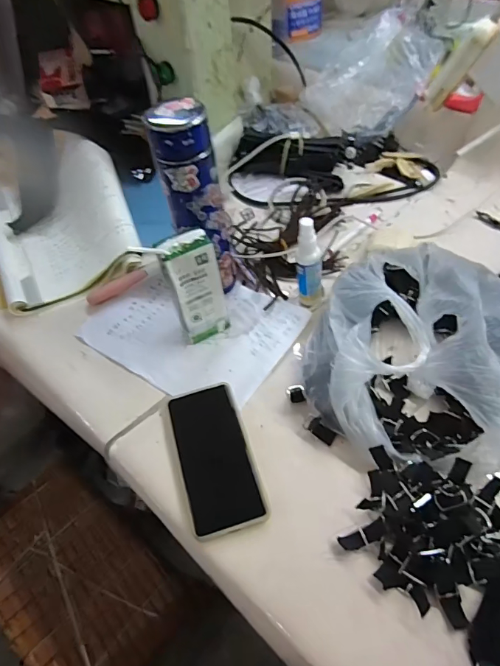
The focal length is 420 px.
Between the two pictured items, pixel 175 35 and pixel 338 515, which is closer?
pixel 338 515

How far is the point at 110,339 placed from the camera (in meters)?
0.554

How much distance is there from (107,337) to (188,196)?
207 millimetres

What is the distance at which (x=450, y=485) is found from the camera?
0.369 meters

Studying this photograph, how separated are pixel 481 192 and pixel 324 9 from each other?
0.623 metres

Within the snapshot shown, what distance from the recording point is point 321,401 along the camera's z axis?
44.1 cm

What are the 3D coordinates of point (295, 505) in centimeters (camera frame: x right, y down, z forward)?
(4.4, 16.9, 39.1)

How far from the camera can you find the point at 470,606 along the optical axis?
318 millimetres

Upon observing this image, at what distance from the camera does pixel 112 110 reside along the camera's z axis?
3.032ft

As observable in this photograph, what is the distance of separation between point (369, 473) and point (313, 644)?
157 millimetres

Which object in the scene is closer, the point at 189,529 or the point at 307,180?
the point at 189,529

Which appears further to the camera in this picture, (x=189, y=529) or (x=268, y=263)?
(x=268, y=263)

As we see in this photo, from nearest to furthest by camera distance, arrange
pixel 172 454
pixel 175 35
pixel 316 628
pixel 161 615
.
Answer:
pixel 316 628, pixel 172 454, pixel 161 615, pixel 175 35

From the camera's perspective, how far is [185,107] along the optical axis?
0.450m

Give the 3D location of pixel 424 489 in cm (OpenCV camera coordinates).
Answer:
(16.1, 14.6, 36.9)

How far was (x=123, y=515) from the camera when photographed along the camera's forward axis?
615mm

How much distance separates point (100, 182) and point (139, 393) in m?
0.345

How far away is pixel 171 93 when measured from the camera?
69.7 centimetres

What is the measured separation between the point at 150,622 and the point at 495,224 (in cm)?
72.8

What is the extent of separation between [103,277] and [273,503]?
0.398 metres

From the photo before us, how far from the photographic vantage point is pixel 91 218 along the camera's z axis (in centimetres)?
65.5

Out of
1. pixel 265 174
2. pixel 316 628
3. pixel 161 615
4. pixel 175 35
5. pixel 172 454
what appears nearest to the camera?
pixel 316 628

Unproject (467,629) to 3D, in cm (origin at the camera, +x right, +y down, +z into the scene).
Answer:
(17.5, 24.0, 30.8)
